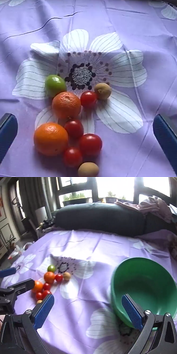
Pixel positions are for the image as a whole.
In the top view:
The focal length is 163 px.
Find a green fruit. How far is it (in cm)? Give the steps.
Location: (55, 85)
Edge pixels: (45, 89), (64, 79)
Span in pixels = √((64 - 45)² + (89 - 79)²) = 21 px
Real span ≈ 3.3 cm
Distance = focal length · real span / span in pixels = 163 · 3.3 / 21 = 25.6 cm
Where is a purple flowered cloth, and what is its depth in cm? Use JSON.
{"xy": [140, 22], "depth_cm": 42.3}
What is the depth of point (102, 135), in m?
0.22
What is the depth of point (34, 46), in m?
0.30
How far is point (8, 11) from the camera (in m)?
0.43
